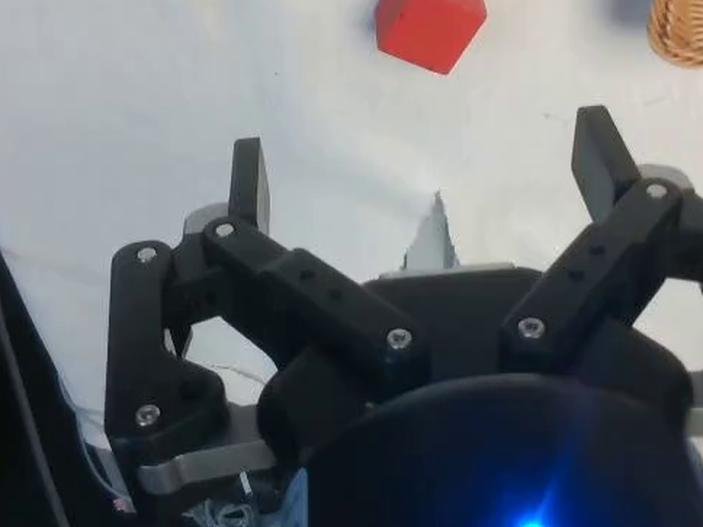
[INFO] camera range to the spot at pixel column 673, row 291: 803mm
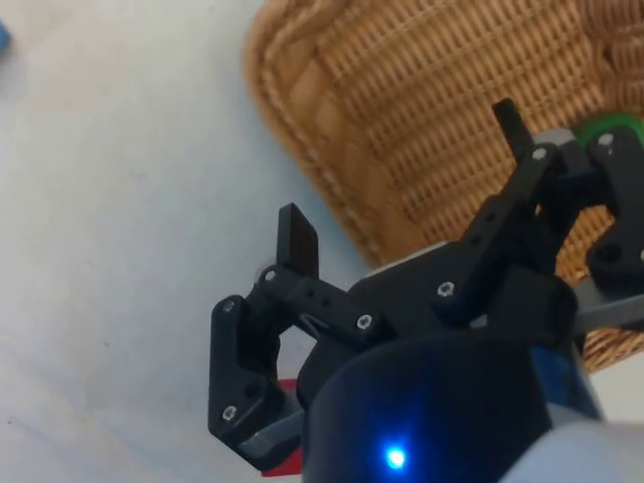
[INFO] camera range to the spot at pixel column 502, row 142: 352mm
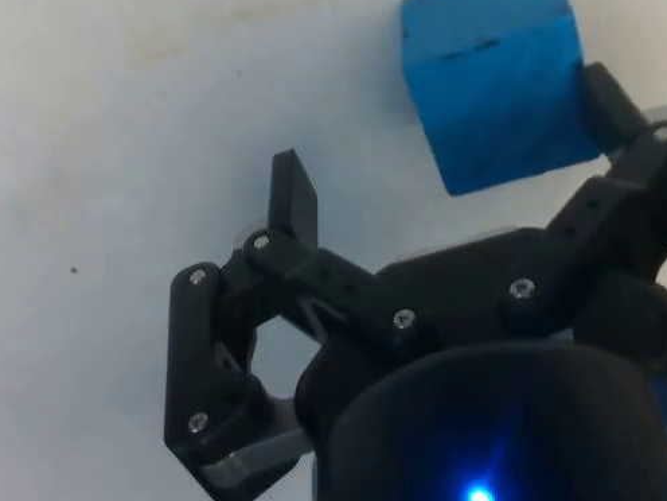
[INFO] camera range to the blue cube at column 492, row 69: 222mm
